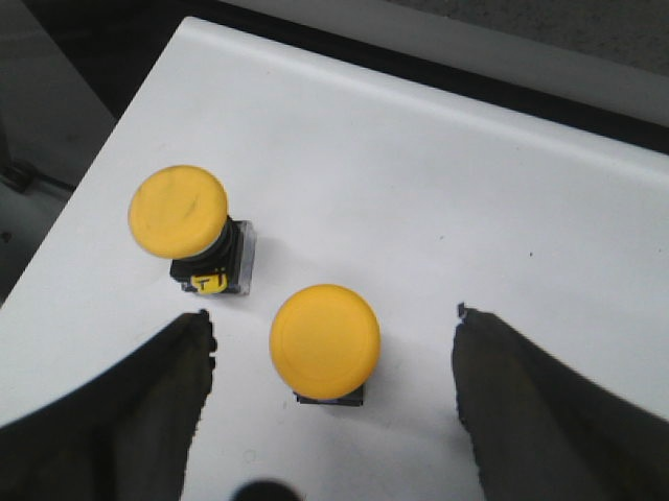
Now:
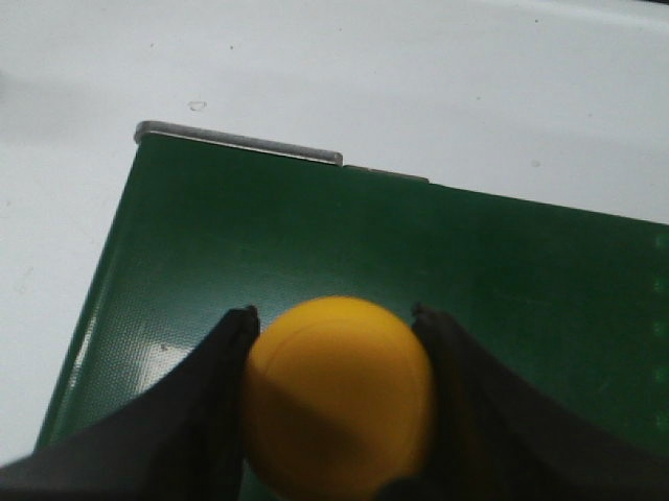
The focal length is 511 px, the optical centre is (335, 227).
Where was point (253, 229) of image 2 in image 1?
out of view
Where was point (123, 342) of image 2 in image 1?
out of view
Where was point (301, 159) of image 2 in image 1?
out of view
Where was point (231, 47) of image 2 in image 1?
[530, 252]
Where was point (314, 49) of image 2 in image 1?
[629, 270]
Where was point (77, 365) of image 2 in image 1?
out of view
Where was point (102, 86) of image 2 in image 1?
[387, 277]
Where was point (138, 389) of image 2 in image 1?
out of view
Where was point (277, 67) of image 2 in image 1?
[585, 286]
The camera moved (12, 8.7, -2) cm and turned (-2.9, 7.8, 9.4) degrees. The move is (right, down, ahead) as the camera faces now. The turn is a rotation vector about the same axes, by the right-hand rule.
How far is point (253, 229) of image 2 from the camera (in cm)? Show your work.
Same point in image 1: out of view, so can't triangulate
Depth: about 18.1 cm
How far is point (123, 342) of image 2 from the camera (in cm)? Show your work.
Same point in image 1: out of view, so can't triangulate
Depth: about 16.9 cm
